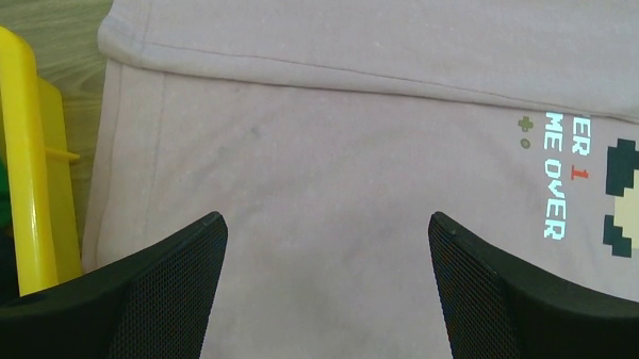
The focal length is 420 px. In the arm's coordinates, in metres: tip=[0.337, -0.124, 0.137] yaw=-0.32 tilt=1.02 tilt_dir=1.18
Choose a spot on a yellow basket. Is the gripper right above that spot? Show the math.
Yellow basket: pixel (35, 153)
Going straight down, the gripper lands at: (314, 225)
Gap right in the image ≈ -0.137 m
Gap up in the image ≈ 0.035 m
Image right, in the arm's axes = (cos(yaw), sin(yaw)) = (cos(-0.32), sin(-0.32)) = (0.949, -0.315)
Image up, in the arm's axes = (-sin(yaw), cos(yaw)) = (0.315, 0.949)
Move = gap right · image right + gap up · image up = -0.137 · (0.949, -0.315) + 0.035 · (0.315, 0.949) = (-0.119, 0.076) m
Target = tip + move = (0.337, -0.124) + (-0.119, 0.076) = (0.218, -0.048) m
Distance to move = √((-0.119)² + 0.076²) = 0.141 m
Lined up (within 0.02 m)? 0.141 ≥ 0.02, so no
